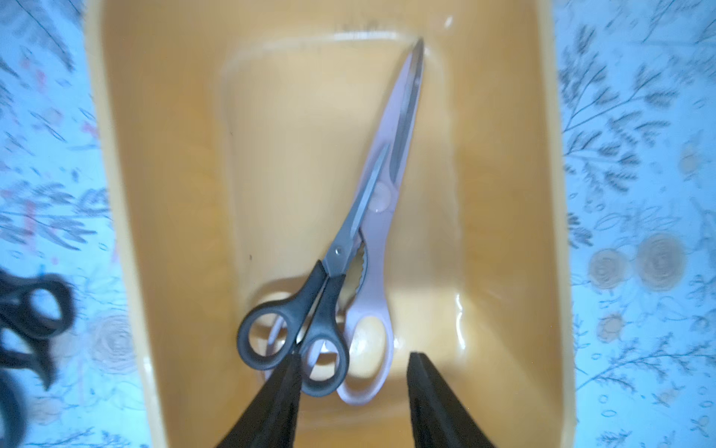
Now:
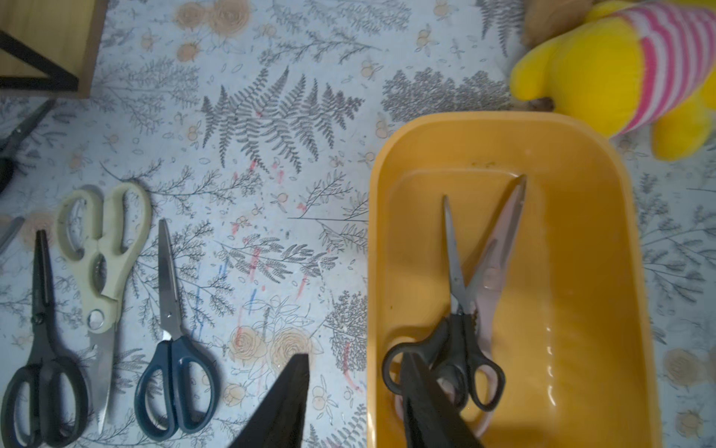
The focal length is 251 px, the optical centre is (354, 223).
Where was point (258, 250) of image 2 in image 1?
[32, 206]
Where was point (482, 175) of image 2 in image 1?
[361, 45]
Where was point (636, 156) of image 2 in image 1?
[572, 2]
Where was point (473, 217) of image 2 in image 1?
[353, 112]
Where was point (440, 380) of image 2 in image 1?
[318, 340]
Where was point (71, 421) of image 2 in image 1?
out of view
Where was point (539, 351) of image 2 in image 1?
[447, 279]
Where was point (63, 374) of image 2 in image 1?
out of view
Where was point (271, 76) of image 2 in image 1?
out of view
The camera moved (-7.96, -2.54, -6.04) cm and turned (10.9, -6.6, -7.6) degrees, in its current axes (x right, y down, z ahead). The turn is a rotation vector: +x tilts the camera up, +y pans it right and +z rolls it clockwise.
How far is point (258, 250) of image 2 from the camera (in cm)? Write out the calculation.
Match in image 1: (32, 206)
Lens distortion: small
With the camera's turn undone = (32, 206) rotated by (-10.9, 6.6, 7.6) degrees = (102, 218)
Shift in x = 102 − 258 = -156 px
Pixels from centre = 102 − 354 = -252 px
Depth = (focal length × move right − pixels from centre × move ahead) ÷ shift = (251 × (-7.96) − (-252) × (-6.04)) ÷ (-156) = (-1997.96 − 1522.08) ÷ (-156) = -3520.04 ÷ (-156) = 22.6 cm
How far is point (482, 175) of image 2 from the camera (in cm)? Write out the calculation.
Match in image 1: (361, 45)
Lens distortion: small, but non-square pixels can throw off triangulation
Depth ≈ 21.9 cm
